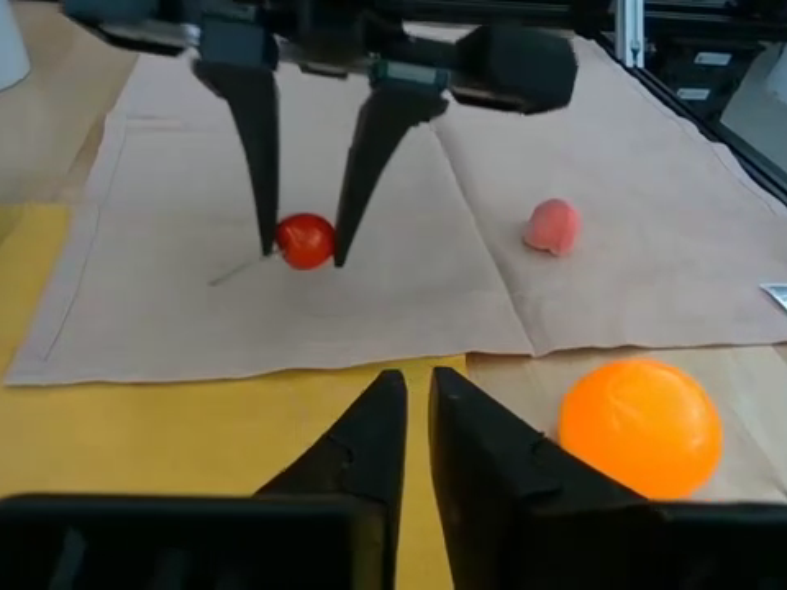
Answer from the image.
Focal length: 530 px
Wrist-cam up/down from the gripper's centerline toward the orange: Down
TCP to the tan cloth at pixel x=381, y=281 along tool axis: 16.6cm
fingertip advance needed to reach the orange: 5.6cm
